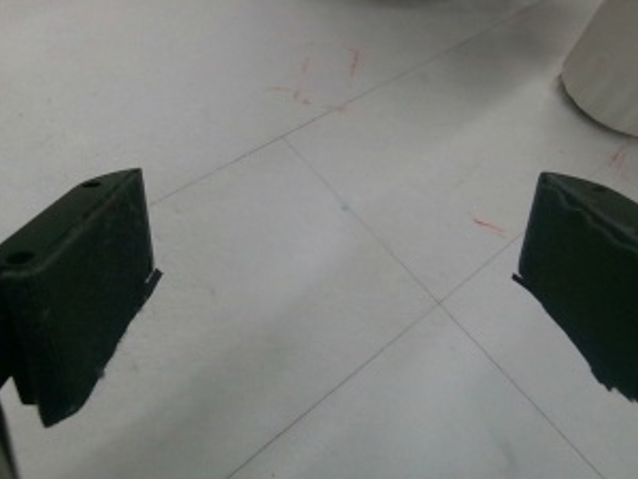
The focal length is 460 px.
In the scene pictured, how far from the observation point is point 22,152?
0.17 meters

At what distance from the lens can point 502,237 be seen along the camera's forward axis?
0.596ft

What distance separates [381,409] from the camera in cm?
14.3

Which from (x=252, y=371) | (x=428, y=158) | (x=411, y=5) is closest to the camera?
(x=252, y=371)

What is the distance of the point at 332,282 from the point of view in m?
0.16

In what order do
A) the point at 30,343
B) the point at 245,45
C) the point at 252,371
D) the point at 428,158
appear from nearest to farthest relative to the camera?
the point at 30,343 < the point at 252,371 < the point at 428,158 < the point at 245,45

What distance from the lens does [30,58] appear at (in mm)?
200

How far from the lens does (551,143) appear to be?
0.21m

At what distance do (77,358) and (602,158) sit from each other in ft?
0.73

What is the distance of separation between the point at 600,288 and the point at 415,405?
0.08m

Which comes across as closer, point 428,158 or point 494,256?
point 494,256

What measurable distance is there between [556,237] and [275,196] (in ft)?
0.36

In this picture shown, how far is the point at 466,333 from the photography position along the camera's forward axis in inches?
6.28

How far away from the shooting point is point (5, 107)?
0.18m

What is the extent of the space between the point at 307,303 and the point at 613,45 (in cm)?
16.4

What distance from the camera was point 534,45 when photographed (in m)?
0.24

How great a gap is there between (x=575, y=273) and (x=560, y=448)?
8.8 cm

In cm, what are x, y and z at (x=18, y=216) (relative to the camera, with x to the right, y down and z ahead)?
(-10.7, -0.8, 16.1)

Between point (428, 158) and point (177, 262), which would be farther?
point (428, 158)

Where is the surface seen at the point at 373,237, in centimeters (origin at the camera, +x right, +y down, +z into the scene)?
(2.0, -0.1, 17.5)

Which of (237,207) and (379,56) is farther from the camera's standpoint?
(379,56)

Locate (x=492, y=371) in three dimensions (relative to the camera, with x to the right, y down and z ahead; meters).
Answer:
(0.057, 0.044, 0.154)

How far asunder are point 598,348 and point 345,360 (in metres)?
0.08
